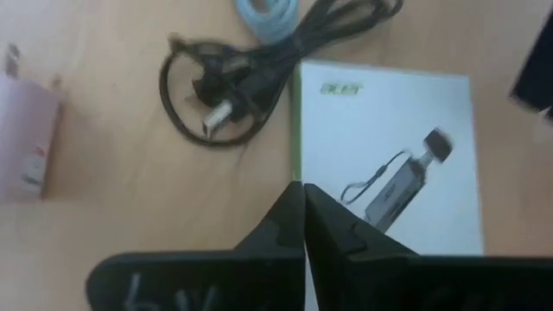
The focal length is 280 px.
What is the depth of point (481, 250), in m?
0.136
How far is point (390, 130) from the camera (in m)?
0.133
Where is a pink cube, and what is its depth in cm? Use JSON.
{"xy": [28, 137], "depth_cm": 10.2}
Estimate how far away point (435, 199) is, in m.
0.134
